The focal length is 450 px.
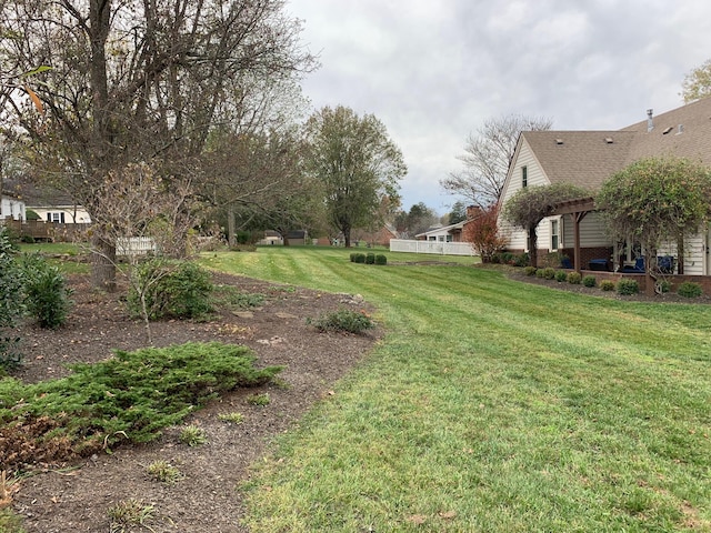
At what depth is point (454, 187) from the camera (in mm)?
35000

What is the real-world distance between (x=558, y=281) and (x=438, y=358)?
10.8m

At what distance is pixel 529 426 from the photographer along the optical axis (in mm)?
3697

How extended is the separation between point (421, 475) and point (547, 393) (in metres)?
2.34

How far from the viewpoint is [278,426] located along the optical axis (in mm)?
3533

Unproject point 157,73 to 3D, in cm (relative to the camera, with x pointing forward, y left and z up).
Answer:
(850, 378, 368)

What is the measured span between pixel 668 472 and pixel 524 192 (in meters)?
14.5

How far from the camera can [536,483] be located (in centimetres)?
280

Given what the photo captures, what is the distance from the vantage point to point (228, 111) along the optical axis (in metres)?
10.6

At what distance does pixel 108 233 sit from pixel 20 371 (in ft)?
6.85

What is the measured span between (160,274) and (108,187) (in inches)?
50.5

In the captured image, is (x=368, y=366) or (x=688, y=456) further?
(x=368, y=366)

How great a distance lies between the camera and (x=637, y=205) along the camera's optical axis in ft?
36.3

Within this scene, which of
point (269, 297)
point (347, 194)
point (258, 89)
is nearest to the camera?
point (269, 297)

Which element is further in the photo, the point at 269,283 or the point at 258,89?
the point at 258,89

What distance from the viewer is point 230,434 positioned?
10.8 ft

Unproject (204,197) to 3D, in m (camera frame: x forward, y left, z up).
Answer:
(10.66, 3.60, 1.66)

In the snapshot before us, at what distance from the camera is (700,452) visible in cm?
330

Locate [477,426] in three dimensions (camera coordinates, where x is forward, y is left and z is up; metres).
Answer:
(3.66, -1.00, -1.32)

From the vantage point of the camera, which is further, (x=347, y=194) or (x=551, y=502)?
(x=347, y=194)

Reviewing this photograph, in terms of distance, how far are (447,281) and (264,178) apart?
7273mm

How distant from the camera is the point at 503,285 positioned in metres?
14.5

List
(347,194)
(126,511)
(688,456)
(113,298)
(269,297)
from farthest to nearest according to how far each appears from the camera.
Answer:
(347,194) > (269,297) > (113,298) > (688,456) > (126,511)
